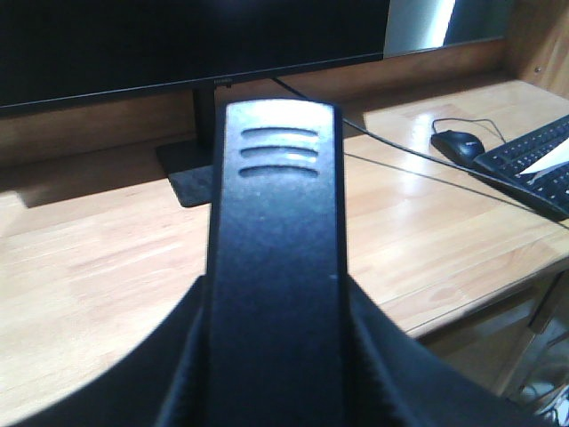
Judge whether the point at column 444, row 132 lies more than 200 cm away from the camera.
no
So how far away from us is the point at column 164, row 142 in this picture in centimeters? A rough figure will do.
~79 cm
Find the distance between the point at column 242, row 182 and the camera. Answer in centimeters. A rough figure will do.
~10 cm
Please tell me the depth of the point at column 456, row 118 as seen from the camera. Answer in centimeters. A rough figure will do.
~90 cm
